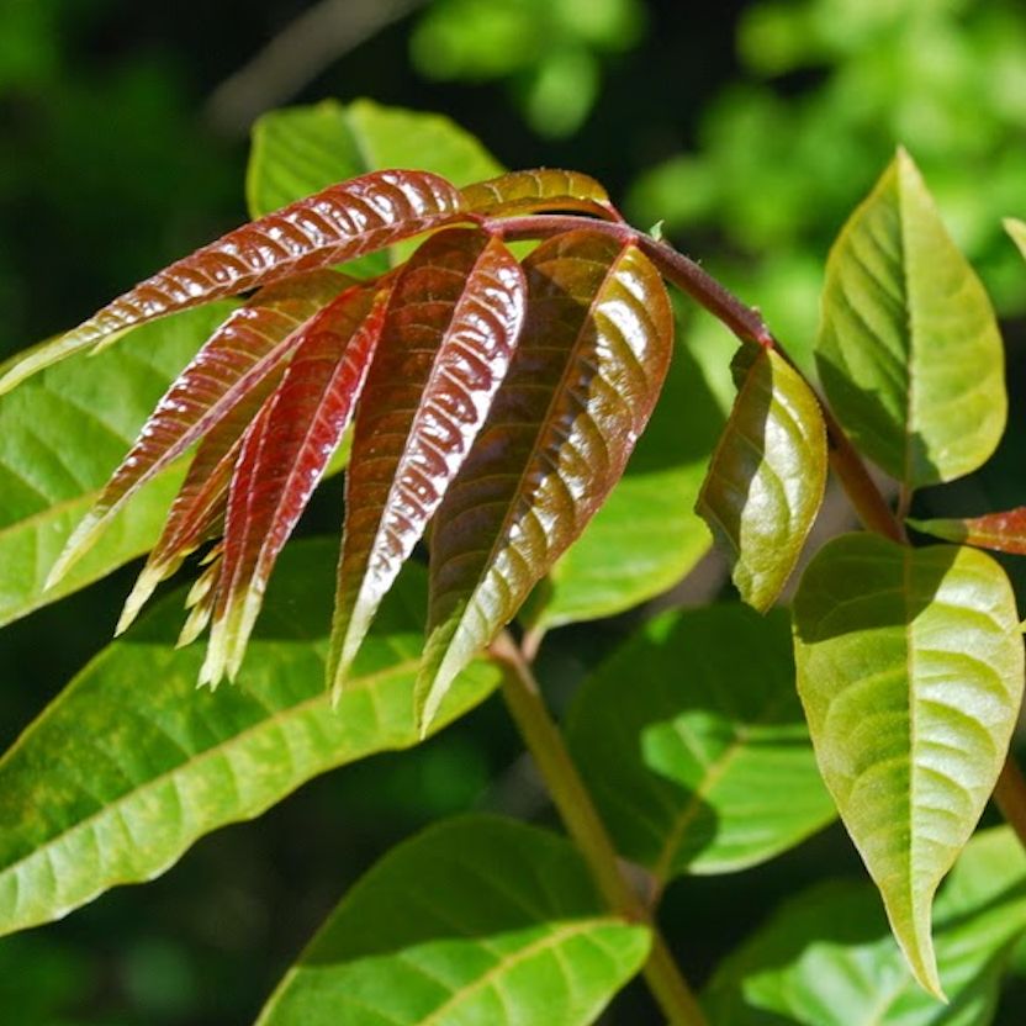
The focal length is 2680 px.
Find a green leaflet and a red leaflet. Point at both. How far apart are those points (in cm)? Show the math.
Green leaflet: pixel (909, 708), depth ~ 33.0 cm
Red leaflet: pixel (544, 442), depth ~ 31.2 cm
Gap across the image ~ 5.6 cm
Depth gap = 33.0 - 31.2 = 1.8 cm
Total distance = sqrt(gap across the image**2 + depth gap**2) = sqrt(5.6**2 + 1.8**2) = 5.9 cm
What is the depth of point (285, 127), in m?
0.45
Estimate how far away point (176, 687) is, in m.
0.37
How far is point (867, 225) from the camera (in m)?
0.38
